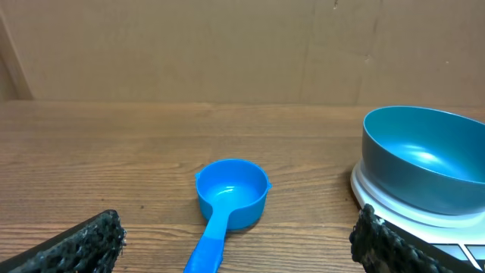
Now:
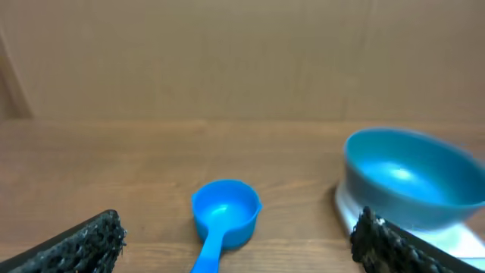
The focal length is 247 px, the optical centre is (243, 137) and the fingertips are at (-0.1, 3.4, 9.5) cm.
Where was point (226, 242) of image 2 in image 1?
[231, 224]
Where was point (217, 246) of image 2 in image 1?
[222, 228]
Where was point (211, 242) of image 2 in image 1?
[214, 224]
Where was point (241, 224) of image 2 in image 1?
[249, 205]
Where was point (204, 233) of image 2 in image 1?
[208, 215]
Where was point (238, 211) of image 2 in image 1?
[245, 192]
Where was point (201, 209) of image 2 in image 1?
[205, 190]
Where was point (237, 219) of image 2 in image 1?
[244, 200]
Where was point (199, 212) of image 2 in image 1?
[203, 193]
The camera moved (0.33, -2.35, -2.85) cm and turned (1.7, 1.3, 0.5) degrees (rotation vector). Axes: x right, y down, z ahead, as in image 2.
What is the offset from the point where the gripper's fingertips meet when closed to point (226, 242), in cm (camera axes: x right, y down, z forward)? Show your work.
Same point in image 1: (231, 224)
Lens distortion: small
Without the rotation = (231, 224) rotated by (-1.7, -1.3, -0.5) degrees = (226, 233)
Disparity in y = 233 − 242 = -9 px, too small to triangulate
Depth ≈ 29.7 cm
Right of the camera = (x − centre x) × depth / focal length = (226 − 243) × 29.7 / 247 = -2.0 cm
Down from the camera = (y − centre y) × depth / focal length = (242 − 137) × 29.7 / 247 = 12.6 cm
Offset = (right, down, depth) − fingertips = (-2.0, 12.6, 29.7) − (-0.1, 3.4, 9.5) = (-1.9, 9.2, 20.2) cm
Is that point where the fingertips would close? no
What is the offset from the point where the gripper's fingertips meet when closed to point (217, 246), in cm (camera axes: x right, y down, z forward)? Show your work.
Same point in image 1: (222, 228)
Lens distortion: small
Without the rotation = (222, 228) rotated by (-1.7, -1.3, -0.5) degrees = (217, 237)
Disparity in y = 237 − 246 = -9 px, too small to triangulate
Depth ≈ 26.6 cm
Right of the camera = (x − centre x) × depth / focal length = (217 − 243) × 26.6 / 247 = -2.8 cm
Down from the camera = (y − centre y) × depth / focal length = (246 − 137) × 26.6 / 247 = 11.7 cm
Offset = (right, down, depth) − fingertips = (-2.8, 11.7, 26.6) − (-0.1, 3.4, 9.5) = (-2.7, 8.3, 17.1) cm
Is that point where the fingertips would close? no
